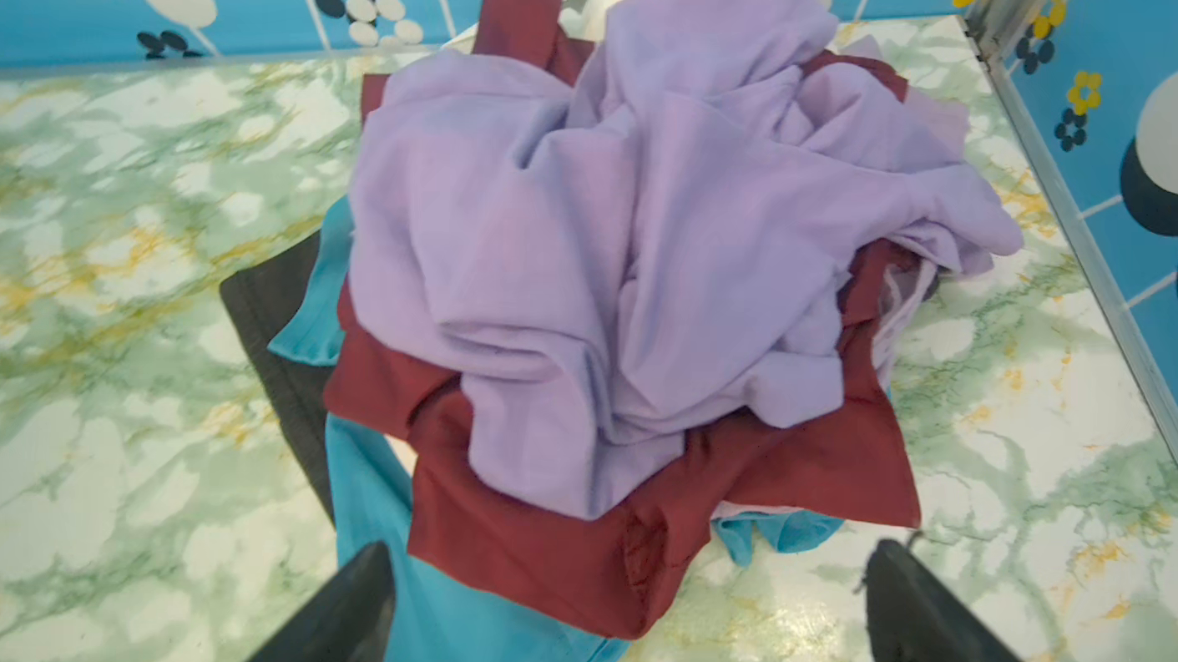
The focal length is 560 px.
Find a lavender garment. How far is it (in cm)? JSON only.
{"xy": [609, 239], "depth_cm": 20.8}
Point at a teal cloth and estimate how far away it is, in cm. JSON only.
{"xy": [792, 531], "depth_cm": 30.0}
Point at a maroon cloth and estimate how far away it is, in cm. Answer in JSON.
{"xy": [597, 573], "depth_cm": 23.2}
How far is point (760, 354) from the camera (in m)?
0.212
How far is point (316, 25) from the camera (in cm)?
50.8
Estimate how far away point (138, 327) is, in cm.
37.5
